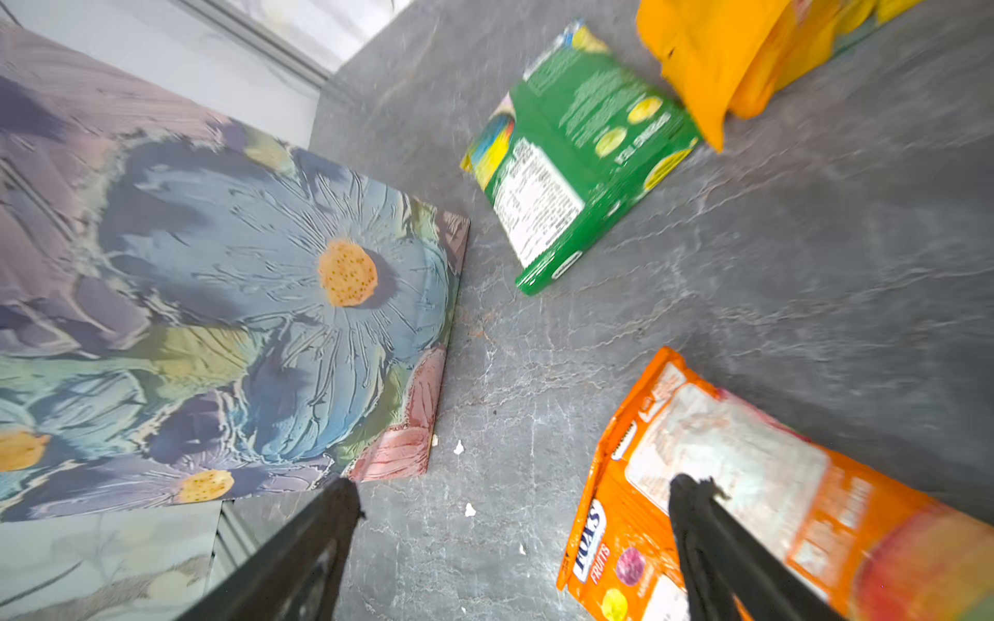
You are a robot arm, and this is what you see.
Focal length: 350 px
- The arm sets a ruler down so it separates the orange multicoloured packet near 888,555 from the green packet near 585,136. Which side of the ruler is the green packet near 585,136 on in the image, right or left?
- left
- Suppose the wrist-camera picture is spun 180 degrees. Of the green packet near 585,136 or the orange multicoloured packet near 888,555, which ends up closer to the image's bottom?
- the green packet
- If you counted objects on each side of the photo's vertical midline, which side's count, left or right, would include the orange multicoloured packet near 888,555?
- right
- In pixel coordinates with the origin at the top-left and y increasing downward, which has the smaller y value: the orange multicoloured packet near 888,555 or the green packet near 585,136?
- the green packet
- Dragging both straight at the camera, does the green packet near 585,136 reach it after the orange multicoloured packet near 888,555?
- yes
